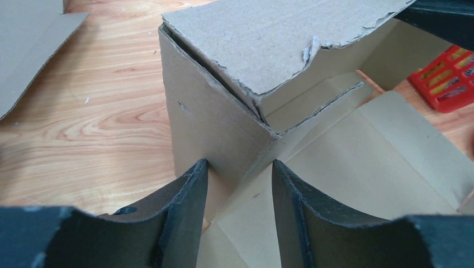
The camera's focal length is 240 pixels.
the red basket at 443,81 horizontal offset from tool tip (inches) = right 11.7
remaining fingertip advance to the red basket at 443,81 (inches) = 8.0
